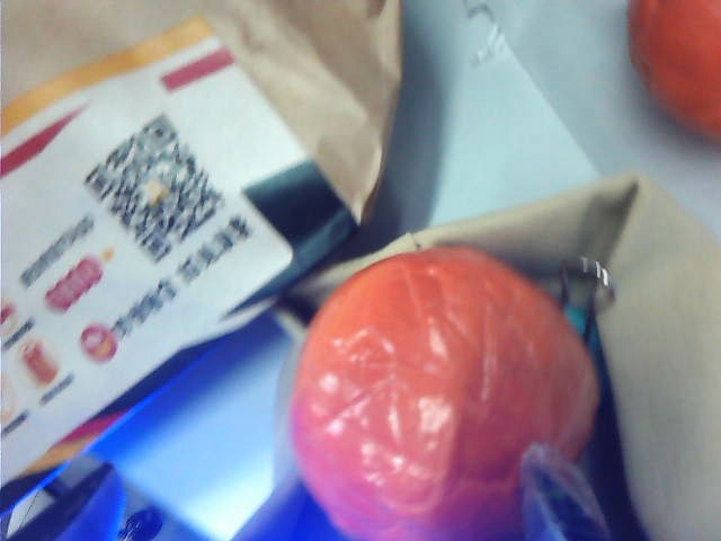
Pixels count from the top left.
**How far back from the lens is pixel (227, 378)? Measure in cm. Answer in JSON.**
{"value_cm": 23.1}

**How far back from the lens is pixel (273, 360)? Measure in cm. Answer in JSON.**
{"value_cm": 22.2}

**How far back from the lens is pixel (167, 476)? Measure in cm. Answer in JSON.**
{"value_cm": 22.5}

**How far back from the lens is pixel (242, 388)? Measure in cm. Answer in JSON.**
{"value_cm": 22.5}

**How far back from the lens is pixel (608, 240)? Measure in cm. Answer in JSON.**
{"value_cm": 17.3}

**How far back from the lens is pixel (234, 374)? Measure in cm. Answer in JSON.**
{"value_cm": 22.9}

